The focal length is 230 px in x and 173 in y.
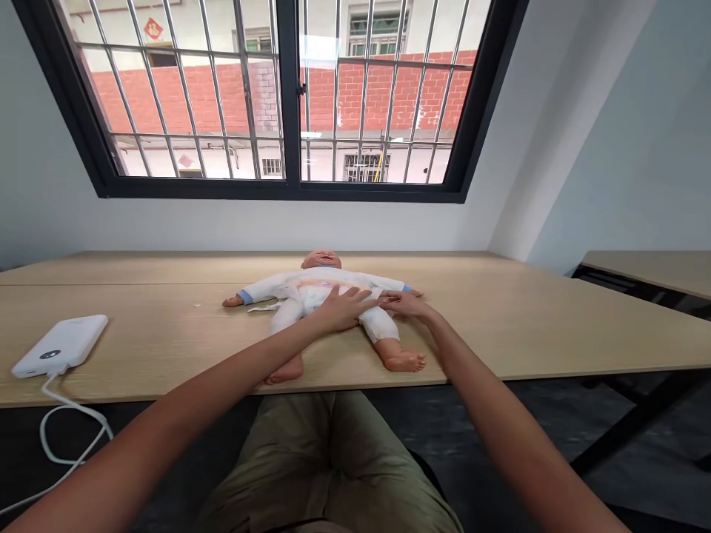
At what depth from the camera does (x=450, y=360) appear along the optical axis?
363 mm

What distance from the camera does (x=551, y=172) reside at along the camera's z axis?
900 millimetres

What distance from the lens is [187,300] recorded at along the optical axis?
1.727ft

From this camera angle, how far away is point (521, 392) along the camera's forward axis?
1.136 m

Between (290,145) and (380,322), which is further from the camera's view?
(290,145)

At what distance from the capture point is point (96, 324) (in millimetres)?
390

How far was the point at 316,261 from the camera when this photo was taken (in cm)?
62.3

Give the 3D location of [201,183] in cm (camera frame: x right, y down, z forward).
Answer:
(-56.6, -40.3, 79.7)

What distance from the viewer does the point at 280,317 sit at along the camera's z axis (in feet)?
1.354

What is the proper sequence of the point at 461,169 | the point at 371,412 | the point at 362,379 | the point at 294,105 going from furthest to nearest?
the point at 461,169, the point at 294,105, the point at 371,412, the point at 362,379

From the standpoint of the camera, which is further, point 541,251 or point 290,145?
point 541,251

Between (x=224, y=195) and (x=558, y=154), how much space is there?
3.927 ft

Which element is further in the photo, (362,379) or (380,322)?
(380,322)

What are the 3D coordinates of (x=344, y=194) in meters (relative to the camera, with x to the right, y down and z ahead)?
(-0.049, -0.393, 0.968)

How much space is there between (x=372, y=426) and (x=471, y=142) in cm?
120.7

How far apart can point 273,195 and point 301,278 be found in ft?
1.917

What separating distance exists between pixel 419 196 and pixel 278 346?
966mm

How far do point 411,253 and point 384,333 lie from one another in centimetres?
92.2

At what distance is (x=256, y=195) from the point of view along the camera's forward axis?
869 millimetres

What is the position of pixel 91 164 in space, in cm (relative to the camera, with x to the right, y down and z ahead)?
(-91.1, -46.7, 70.6)

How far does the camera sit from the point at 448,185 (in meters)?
1.022

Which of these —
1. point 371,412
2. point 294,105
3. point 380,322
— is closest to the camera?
point 380,322

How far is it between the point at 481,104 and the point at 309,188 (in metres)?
0.714
